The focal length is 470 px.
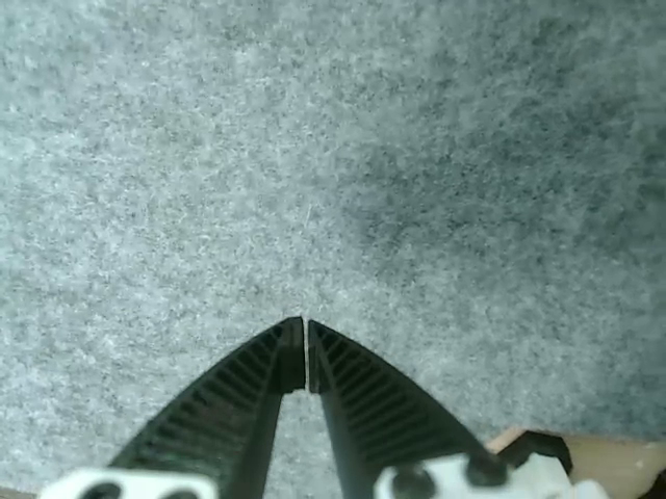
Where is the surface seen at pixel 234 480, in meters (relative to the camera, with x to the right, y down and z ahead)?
(-0.016, 0.037, 0.076)

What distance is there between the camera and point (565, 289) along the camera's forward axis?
15.2cm

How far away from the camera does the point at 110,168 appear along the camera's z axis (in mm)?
158

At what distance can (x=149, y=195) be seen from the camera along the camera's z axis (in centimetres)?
15.9

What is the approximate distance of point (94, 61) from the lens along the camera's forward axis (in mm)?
148

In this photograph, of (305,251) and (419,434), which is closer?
(419,434)

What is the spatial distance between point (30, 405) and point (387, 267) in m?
0.155

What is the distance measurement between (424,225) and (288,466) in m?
0.109

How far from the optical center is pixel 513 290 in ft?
0.504

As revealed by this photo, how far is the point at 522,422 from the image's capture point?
16.4 cm

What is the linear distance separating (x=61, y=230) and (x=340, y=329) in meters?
0.104

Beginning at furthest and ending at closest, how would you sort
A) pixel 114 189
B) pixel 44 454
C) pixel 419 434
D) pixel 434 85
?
pixel 44 454 > pixel 114 189 > pixel 434 85 > pixel 419 434

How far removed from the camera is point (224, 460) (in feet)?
0.262

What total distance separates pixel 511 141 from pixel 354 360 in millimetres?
82

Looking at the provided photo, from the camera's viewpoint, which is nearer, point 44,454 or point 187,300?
point 187,300

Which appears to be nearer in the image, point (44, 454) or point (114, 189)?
point (114, 189)

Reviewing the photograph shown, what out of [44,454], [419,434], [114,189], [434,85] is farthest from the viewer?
[44,454]

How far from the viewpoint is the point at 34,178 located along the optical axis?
162 mm

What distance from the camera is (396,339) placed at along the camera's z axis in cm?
16.5

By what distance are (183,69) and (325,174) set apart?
5.4 cm

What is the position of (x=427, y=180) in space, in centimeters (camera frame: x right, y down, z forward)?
(3.0, -2.2, 14.8)

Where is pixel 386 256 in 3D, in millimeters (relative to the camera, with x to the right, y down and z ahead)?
(19, 2, 156)

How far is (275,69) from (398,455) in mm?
113
